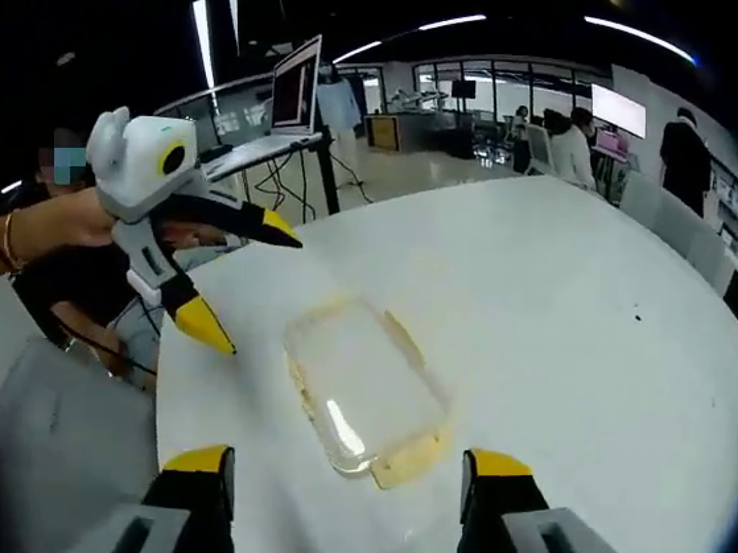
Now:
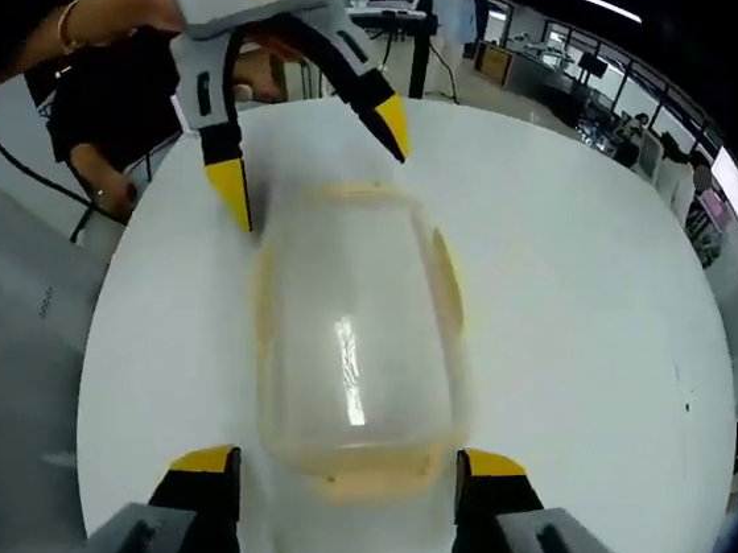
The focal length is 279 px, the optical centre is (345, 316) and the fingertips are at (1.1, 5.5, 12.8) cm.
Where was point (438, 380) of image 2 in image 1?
[421, 391]
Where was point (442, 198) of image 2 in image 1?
[383, 285]
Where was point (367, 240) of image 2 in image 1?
[344, 333]
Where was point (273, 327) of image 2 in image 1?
[314, 400]
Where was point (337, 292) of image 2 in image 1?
[339, 369]
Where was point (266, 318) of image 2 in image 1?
[303, 397]
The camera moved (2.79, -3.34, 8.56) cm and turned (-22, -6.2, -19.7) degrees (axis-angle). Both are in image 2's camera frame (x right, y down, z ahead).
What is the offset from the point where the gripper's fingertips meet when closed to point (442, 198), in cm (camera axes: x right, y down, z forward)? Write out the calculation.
In image 1: (383, 285)
Lens distortion: too large to triangulate
Depth ≈ 20.5 cm
Right of the camera ≈ 8.1 cm
Down from the camera ≈ -9.8 cm
Offset = (right, down, depth) - fingertips = (8.1, -9.8, 20.5) - (1.1, 5.5, 12.8) = (7.0, -15.3, 7.7) cm
Between the fingers? no
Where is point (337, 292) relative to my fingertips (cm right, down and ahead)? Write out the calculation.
In image 1: (339, 369)
Lens distortion: small
Without the rotation = (339, 369) rotated by (22, 6.2, 19.7) degrees = (370, 263)
Parallax in x = 370 - 337 = 33 px
Pixels from centre = 370 - 345 = 25 px
Depth = (focal length * move right - pixels from centre * move ahead) / parallax = (279 * 2.79 - 25 * 8.56) / 33 = (778.41 - 214) / 33 = 564.41 / 33 = 17.1 cm
Right of the camera = (x - centre x) * depth / focal length = (337 - 345) * 17.1 / 279 = -0.5 cm
Down from the camera = (y - centre y) * depth / focal length = (292 - 316) * 17.1 / 279 = -1.5 cm
Offset = (right, down, depth) - fingertips = (-0.5, -1.5, 17.1) - (1.1, 5.5, 12.8) = (-1.6, -7.0, 4.3) cm
Between the fingers? no
